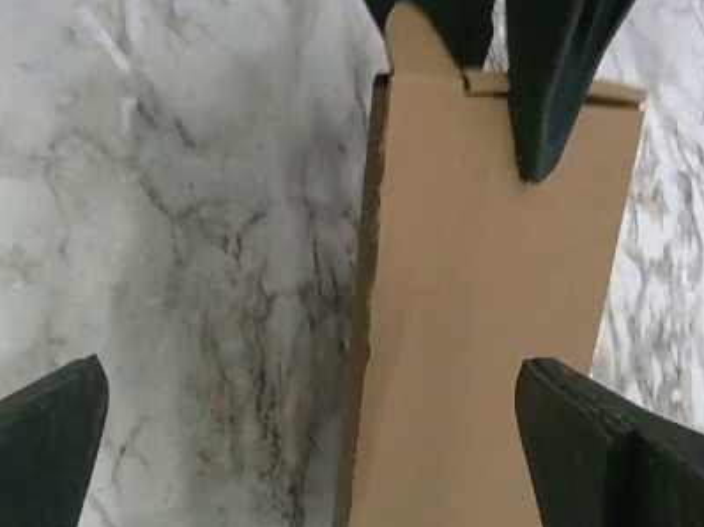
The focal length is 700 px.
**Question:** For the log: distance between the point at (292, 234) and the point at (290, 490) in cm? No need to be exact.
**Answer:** 12cm

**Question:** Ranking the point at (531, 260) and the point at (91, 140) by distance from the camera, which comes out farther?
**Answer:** the point at (91, 140)

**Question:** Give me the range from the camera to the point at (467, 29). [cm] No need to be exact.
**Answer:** 22cm

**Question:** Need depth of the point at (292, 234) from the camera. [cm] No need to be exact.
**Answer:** 34cm

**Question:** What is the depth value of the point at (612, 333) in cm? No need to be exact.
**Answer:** 45cm

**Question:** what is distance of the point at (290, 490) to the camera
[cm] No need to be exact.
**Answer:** 32cm

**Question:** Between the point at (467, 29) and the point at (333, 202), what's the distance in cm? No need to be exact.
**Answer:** 15cm

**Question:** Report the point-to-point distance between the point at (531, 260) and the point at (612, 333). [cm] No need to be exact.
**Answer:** 25cm

